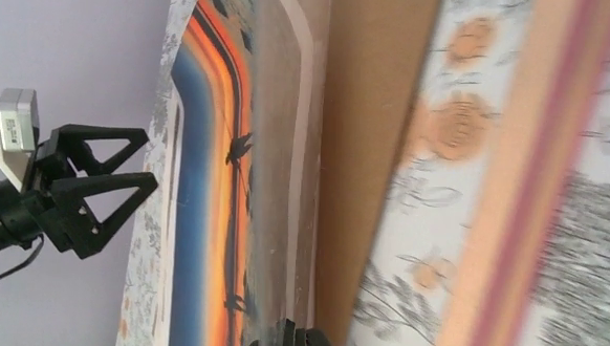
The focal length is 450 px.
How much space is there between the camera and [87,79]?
62.3cm

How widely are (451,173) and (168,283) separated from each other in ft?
1.218

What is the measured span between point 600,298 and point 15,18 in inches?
26.29

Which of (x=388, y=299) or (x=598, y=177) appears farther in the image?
(x=388, y=299)

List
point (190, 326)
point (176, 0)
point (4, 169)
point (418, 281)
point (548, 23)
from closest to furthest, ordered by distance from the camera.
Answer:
point (548, 23) → point (418, 281) → point (4, 169) → point (190, 326) → point (176, 0)

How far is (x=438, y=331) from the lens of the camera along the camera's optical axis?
0.201 metres

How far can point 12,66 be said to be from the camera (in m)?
0.570

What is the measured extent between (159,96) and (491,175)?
1.680 feet

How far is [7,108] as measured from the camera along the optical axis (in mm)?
327

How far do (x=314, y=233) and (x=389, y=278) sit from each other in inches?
2.42

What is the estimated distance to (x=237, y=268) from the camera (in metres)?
0.354

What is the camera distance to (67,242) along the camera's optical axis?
350 mm

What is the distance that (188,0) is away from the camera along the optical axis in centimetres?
54.7

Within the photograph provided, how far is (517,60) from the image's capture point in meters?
0.189

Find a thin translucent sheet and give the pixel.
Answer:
(279, 157)

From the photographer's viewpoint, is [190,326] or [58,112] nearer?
[190,326]

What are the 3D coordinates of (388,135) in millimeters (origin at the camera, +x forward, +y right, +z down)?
(240, 43, -19)

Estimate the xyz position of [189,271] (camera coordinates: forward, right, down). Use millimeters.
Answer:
(436, -116, 98)
